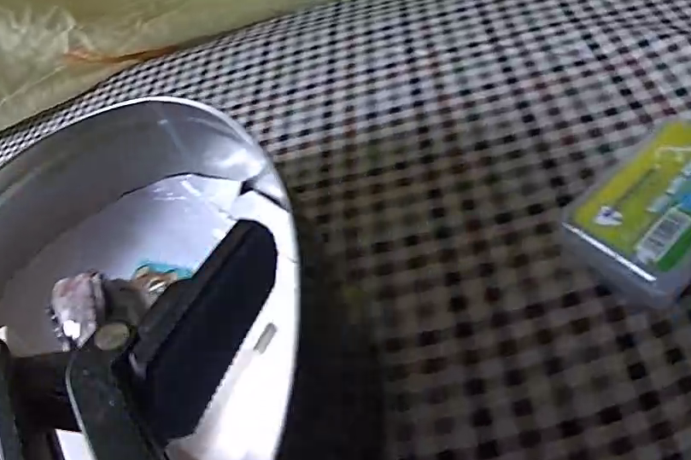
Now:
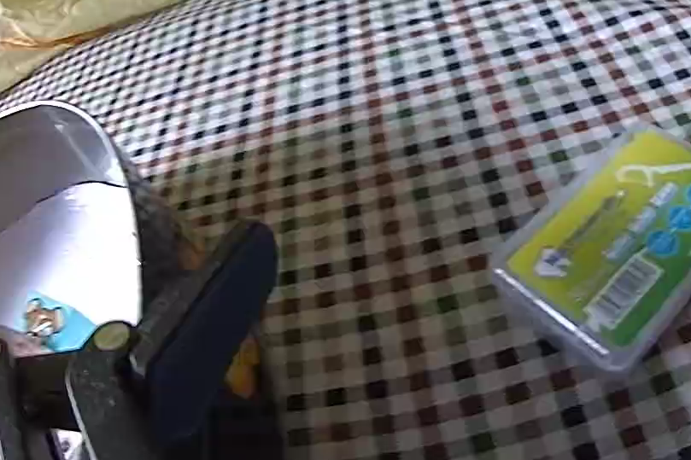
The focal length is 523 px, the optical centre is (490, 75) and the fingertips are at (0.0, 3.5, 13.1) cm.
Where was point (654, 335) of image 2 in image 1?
[689, 273]
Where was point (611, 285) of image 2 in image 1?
[654, 230]
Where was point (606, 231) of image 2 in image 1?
[648, 193]
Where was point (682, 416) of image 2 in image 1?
out of view
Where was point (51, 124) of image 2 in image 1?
[151, 118]
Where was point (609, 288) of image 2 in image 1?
[653, 232]
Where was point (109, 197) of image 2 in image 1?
[206, 187]
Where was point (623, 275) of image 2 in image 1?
[663, 222]
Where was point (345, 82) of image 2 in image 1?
[417, 93]
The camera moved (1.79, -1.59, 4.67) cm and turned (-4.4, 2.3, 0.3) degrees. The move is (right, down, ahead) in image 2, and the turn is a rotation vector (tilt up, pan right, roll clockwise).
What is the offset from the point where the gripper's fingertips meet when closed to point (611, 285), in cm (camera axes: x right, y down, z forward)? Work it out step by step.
Match in image 1: (654, 230)
Lens distortion: noticeable, but triangulation still works here
Without the rotation = (654, 230) rotated by (4.4, -2.3, -0.3) degrees = (629, 185)
Parallax in y = 185 − 285 = -100 px
Pixels from centre = 185 − 75 = 110 px
Depth = (focal length × move down − pixels from centre × move ahead) ÷ parallax = (523 × (-1.59) − 110 × 4.67) ÷ (-100) = (-831.57 − 513.7) ÷ (-100) = -1345.27 ÷ (-100) = 13.5 cm
Right of the camera ≈ 3.4 cm
Down from the camera ≈ 5.9 cm
Offset = (right, down, depth) − fingertips = (3.4, 5.9, 13.5) − (0.0, 3.5, 13.1) = (3.4, 2.4, 0.4) cm
If I closed now, would that point be between the fingertips? no
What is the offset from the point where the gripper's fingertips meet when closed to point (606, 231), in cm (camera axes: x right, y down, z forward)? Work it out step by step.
Match in image 1: (648, 193)
Lens distortion: small
Without the rotation = (648, 193) rotated by (4.4, -2.3, -0.3) degrees = (624, 150)
Parallax in y = 150 − 231 = -81 px
Pixels from centre = 150 − 75 = 75 px
Depth = (focal length × move down − pixels from centre × move ahead) ÷ parallax = (523 × (-1.59) − 75 × 4.67) ÷ (-81) = (-831.57 − 350.25) ÷ (-81) = -1181.82 ÷ (-81) = 14.6 cm
Right of the camera ≈ 3.4 cm
Down from the camera ≈ 4.6 cm
Offset = (right, down, depth) − fingertips = (3.4, 4.6, 14.6) − (0.0, 3.5, 13.1) = (3.4, 1.1, 1.5) cm
If I closed now, would that point be between the fingertips? maybe
